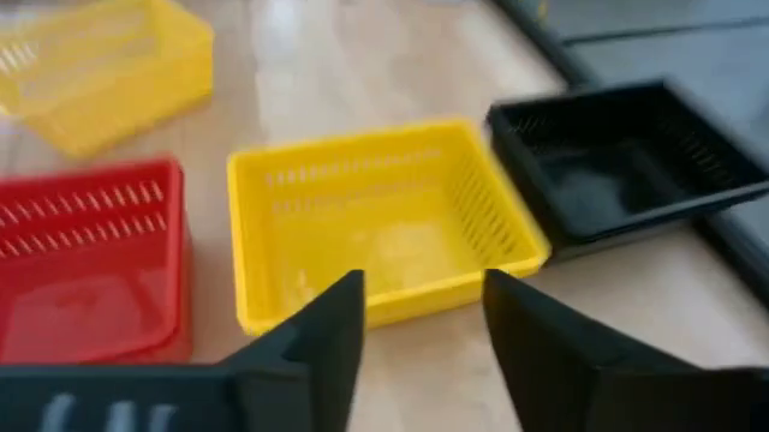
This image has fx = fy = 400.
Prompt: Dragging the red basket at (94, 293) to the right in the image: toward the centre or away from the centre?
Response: Toward the centre

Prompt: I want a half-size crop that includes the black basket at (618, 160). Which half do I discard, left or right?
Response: Left

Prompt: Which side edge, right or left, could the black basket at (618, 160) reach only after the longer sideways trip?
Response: Left

